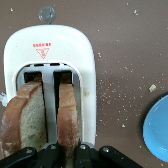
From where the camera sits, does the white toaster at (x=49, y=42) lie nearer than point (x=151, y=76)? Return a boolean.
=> true
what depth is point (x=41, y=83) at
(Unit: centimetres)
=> 19.2 centimetres, roughly.
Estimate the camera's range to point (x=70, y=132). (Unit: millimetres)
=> It's 118 millimetres away.
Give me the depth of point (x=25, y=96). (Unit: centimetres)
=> 14.6 centimetres or so.
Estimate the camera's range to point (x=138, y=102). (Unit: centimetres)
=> Somewhere near 35.3 centimetres.
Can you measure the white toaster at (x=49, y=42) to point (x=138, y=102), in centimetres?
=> Around 27.8 centimetres, point to point.
